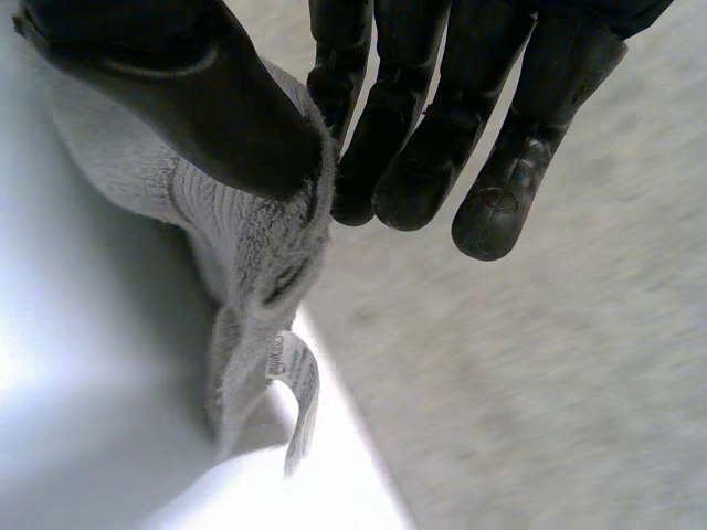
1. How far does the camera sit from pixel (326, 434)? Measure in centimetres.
47.6 centimetres
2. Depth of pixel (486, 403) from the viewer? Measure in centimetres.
49.5 centimetres
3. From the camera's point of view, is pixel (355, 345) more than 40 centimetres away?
Yep
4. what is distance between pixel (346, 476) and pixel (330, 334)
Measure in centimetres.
17.7 centimetres
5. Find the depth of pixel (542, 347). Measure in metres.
0.476 metres
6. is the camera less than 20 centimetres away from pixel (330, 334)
Nope
